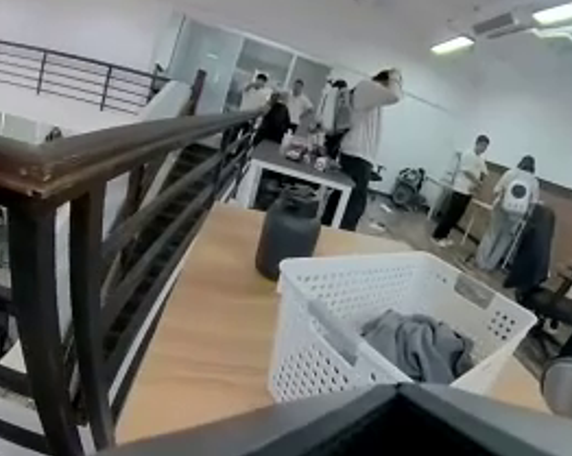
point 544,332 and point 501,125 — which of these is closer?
point 544,332

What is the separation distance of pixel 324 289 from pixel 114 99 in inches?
235.38

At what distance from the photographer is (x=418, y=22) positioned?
4907 mm

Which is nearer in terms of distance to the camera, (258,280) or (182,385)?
(182,385)

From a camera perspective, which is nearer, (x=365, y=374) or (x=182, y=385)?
(x=365, y=374)

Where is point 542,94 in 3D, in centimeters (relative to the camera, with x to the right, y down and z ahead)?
(348.6, -198.4, 351.7)

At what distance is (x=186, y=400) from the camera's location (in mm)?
430

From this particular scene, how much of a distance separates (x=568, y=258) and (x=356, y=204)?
2586mm

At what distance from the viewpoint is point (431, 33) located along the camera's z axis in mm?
4954

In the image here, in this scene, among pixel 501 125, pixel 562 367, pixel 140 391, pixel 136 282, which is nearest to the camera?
pixel 562 367

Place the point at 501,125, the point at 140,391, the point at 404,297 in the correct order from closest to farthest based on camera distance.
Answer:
the point at 140,391
the point at 404,297
the point at 501,125

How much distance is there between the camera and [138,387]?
1.421 feet

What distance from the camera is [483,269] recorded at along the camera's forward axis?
3.318m

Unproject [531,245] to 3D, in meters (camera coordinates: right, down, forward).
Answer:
(1.681, 0.123, 1.856)

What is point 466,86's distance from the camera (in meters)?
5.263

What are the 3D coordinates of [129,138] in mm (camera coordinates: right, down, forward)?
(-294, -162, 618)

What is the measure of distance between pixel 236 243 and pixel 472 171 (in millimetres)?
3833

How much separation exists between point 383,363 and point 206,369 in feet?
1.020

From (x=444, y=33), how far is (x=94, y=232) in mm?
6148

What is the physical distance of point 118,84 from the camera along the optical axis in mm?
5294

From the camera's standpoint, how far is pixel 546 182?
325.0 cm

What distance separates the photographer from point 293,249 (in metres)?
0.748

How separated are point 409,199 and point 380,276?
17.866 feet
